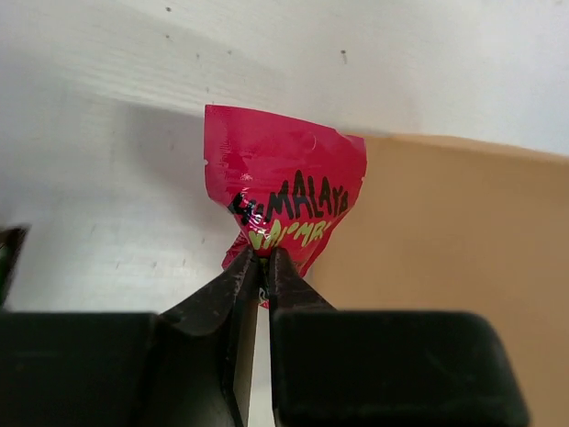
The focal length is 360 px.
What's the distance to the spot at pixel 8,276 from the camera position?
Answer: The spot at pixel 8,276 lies at roughly 16.2 centimeters from the camera.
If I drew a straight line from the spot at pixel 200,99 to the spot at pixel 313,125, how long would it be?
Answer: The spot at pixel 200,99 and the spot at pixel 313,125 sit about 9.1 centimeters from each other.
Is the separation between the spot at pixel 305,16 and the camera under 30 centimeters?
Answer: Yes
